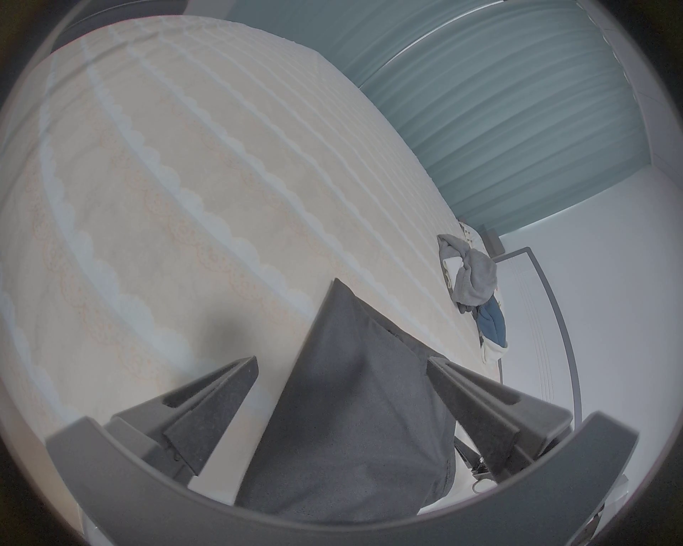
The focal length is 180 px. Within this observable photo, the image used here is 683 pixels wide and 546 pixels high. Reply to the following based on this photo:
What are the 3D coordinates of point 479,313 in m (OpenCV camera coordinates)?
(0.518, 0.150, 0.575)

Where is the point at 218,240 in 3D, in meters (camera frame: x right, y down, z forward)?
(-0.086, -0.023, 0.116)

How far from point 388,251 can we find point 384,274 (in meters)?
0.048

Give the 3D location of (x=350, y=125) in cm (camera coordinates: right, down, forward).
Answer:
(2.6, -35.8, 37.4)

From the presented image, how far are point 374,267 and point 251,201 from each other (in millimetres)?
158

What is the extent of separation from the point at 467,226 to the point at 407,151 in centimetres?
75.0

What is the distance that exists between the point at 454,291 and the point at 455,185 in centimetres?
130.9

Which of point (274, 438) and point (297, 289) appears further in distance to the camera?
point (297, 289)

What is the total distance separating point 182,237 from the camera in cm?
9.8

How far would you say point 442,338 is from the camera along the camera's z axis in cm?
31.7

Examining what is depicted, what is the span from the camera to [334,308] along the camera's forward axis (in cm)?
15.4

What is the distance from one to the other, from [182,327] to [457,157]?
5.472 feet

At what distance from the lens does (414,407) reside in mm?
176

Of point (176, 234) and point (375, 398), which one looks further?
point (375, 398)

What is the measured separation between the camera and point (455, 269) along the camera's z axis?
427mm

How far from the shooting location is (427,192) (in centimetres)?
70.2

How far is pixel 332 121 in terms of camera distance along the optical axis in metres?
0.313

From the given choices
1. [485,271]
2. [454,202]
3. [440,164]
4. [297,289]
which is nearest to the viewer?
[297,289]

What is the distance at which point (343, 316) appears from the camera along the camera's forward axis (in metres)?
0.158

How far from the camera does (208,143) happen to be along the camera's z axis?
4.95 inches

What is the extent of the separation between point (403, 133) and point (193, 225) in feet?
5.038

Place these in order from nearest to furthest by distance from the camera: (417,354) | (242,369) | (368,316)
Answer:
1. (242,369)
2. (368,316)
3. (417,354)

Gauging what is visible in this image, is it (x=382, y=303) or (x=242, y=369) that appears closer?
(x=242, y=369)
